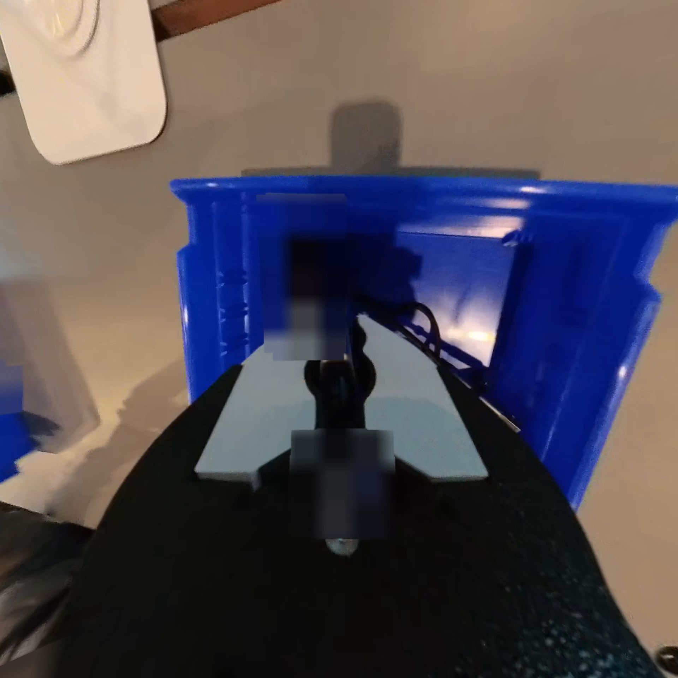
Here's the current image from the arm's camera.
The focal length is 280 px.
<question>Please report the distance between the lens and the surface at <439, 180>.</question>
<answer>It's roughly 4.3in from the lens.</answer>
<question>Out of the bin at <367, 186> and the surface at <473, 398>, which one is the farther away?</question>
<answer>It would be the bin at <367, 186>.</answer>
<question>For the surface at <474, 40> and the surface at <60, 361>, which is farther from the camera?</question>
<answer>The surface at <60, 361> is deeper.</answer>
